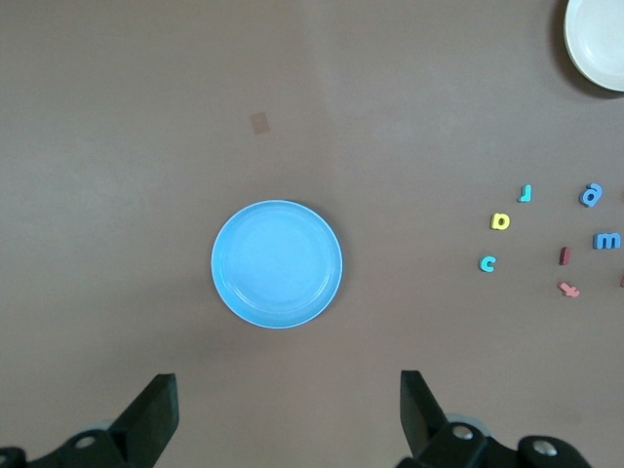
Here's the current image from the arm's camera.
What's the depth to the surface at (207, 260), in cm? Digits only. 59.2
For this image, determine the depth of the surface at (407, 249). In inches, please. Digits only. 23.3
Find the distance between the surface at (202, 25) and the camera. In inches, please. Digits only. 21.4
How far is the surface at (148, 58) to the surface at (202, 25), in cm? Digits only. 9.2
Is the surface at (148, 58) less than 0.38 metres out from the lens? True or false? false
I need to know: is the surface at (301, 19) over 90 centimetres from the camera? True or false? false
